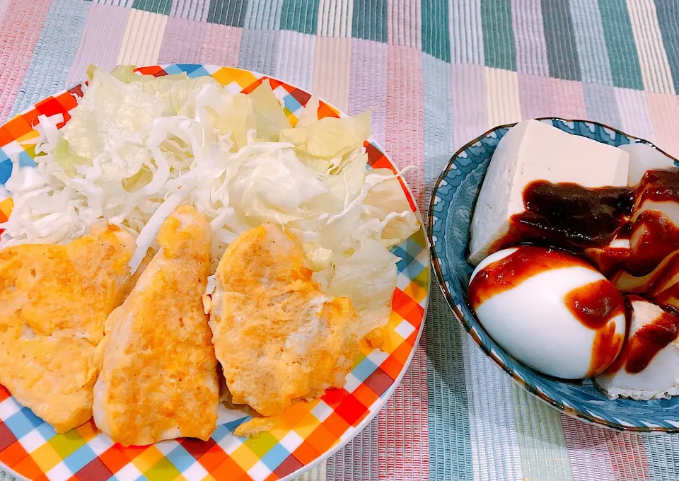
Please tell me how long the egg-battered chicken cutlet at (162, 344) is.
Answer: ~8.0 cm
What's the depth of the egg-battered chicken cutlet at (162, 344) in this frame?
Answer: ~22.6 cm
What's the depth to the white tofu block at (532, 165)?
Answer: ~27.2 cm
